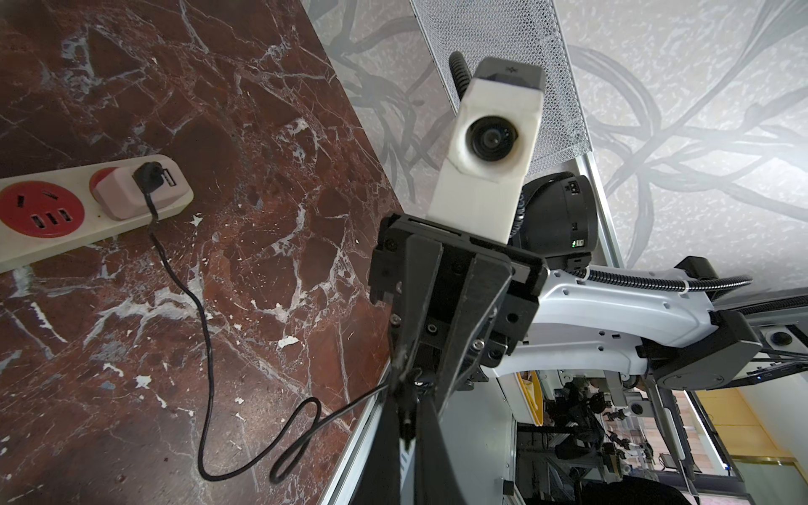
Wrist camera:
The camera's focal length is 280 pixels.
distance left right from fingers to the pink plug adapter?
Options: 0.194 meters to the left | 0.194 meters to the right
0.194 meters to the left
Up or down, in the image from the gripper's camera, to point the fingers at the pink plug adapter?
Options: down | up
up
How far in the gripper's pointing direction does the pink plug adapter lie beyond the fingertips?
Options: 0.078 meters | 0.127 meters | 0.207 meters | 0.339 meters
0.127 meters
